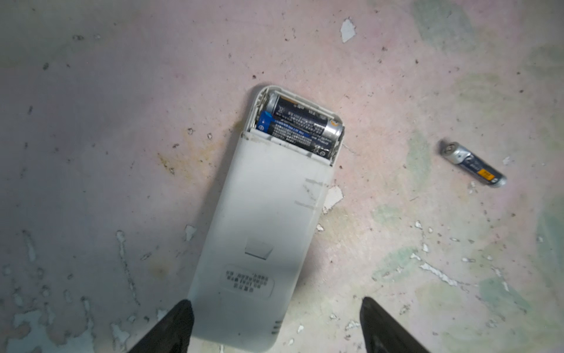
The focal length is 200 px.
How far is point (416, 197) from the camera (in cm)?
13.1
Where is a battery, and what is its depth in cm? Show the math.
Pixel: (455, 152)
Edges: (444, 145), (503, 185)
Size in pixels = √((503 - 444)² + (185 - 145)²) = 71 px
Actual size ≈ 4.5 cm
Distance from the camera = focal length × actual size / size in pixels = 200 × 4.5 / 71 = 12.7 cm
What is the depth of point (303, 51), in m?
0.117
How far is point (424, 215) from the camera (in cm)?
13.2
